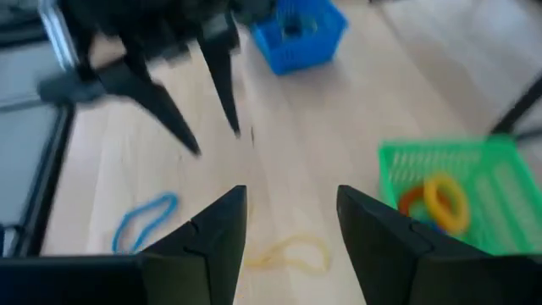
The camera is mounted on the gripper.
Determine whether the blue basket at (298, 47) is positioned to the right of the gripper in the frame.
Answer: yes
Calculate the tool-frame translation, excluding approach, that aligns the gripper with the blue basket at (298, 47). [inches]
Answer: The sideways and vertical offset from the gripper's axis to the blue basket at (298, 47) is 1.0 in to the right and 2.2 in up.
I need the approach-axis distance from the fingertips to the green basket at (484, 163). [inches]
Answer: The axial distance from the jaws to the green basket at (484, 163) is 5.2 in.
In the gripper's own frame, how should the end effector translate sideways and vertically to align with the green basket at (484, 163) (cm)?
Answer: The in-plane displacement from the gripper axis to the green basket at (484, 163) amounts to 18.4 cm to the right and 4.3 cm down.
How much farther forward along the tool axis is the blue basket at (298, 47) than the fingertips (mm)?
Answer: In the gripper's forward direction, the gap from the tips to the blue basket at (298, 47) measures 277 mm.
